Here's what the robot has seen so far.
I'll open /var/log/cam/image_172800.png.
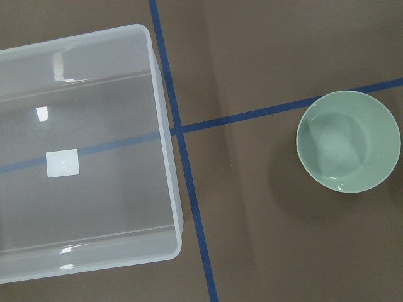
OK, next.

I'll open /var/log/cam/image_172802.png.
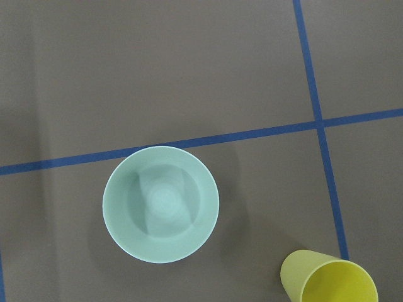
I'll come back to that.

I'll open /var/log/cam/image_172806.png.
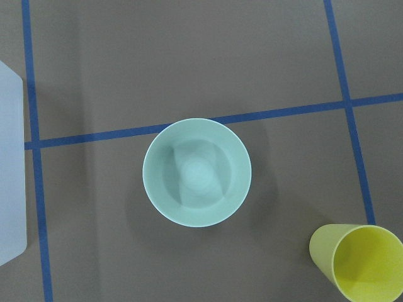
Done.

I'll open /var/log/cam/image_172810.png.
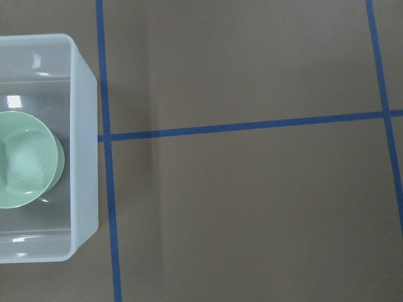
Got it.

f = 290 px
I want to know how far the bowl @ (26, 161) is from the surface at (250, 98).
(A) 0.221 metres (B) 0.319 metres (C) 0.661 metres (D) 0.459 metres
B
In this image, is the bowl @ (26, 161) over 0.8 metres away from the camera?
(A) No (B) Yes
A
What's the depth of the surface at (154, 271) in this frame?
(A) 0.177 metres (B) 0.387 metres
B
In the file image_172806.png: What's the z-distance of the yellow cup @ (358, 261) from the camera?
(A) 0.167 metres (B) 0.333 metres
B
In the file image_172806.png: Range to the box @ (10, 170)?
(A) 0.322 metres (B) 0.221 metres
A
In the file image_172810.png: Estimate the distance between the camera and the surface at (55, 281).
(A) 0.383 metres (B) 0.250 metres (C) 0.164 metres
A
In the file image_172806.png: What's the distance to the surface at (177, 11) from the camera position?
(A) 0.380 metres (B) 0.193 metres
A
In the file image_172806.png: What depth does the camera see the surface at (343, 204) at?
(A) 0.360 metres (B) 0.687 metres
A
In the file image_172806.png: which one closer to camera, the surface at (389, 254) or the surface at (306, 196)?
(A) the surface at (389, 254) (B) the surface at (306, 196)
A
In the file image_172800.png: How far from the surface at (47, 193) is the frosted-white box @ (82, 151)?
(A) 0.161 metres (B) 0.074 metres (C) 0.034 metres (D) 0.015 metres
B
